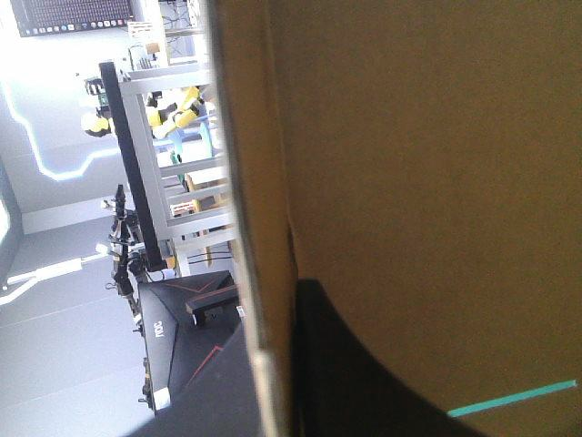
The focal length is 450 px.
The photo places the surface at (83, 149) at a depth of 3.91 metres.
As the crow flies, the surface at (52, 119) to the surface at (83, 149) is 0.34 metres.
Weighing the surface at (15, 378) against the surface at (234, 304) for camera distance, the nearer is the surface at (234, 304).
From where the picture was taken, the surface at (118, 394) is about 2.36 metres away.
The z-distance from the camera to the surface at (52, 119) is 3.83 metres.
